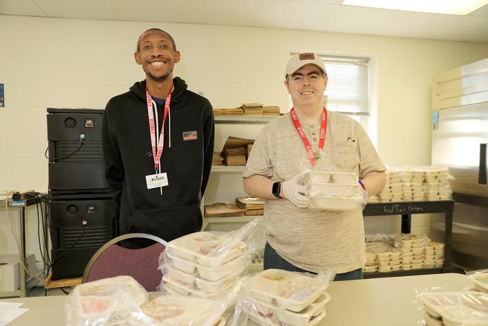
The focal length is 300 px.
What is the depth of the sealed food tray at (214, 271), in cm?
90.1
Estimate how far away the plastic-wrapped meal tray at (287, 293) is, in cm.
88.1
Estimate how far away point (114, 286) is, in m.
0.896
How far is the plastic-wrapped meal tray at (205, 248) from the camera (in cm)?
92.5
